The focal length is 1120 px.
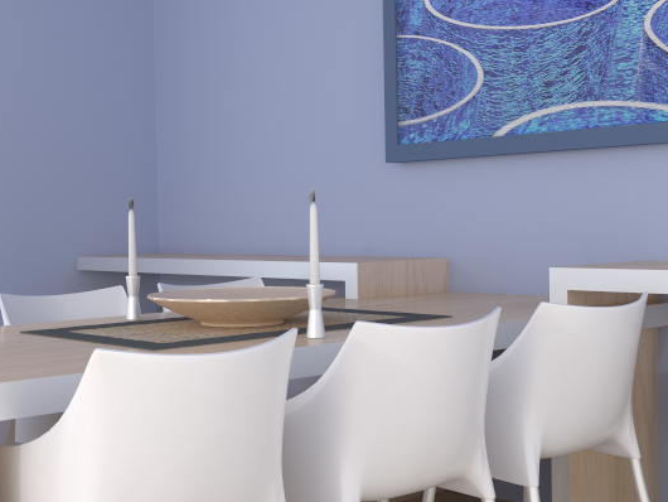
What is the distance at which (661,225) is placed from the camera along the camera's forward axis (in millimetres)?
3473

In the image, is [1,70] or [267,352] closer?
[267,352]

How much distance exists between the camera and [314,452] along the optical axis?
2.27 metres

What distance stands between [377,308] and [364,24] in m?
1.42

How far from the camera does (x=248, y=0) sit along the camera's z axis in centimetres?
484

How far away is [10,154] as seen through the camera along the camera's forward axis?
15.9 feet

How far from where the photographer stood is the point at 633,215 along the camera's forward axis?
139 inches

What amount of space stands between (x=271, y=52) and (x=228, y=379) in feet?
10.0

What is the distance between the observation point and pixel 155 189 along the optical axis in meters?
5.38

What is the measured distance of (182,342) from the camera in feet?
8.15

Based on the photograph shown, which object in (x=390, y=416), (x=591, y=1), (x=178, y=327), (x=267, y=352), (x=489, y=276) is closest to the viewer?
(x=267, y=352)

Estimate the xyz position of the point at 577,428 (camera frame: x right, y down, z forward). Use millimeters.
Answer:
(576, 420, 2701)

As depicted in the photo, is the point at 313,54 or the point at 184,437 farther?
the point at 313,54

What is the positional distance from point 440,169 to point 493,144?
311 millimetres

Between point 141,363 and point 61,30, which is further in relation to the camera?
point 61,30

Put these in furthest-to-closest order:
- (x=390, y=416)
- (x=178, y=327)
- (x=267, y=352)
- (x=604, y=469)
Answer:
1. (x=604, y=469)
2. (x=178, y=327)
3. (x=390, y=416)
4. (x=267, y=352)

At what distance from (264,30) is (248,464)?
3098 millimetres

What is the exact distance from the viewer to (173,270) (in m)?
4.53

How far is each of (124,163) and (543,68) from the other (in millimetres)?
2306

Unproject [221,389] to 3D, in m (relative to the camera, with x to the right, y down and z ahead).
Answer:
(-0.19, 0.23, 1.88)

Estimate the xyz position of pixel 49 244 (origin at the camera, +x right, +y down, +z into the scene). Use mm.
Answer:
(-1287, -32, 4984)

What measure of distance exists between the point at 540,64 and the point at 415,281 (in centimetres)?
85

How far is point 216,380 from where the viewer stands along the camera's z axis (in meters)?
1.87
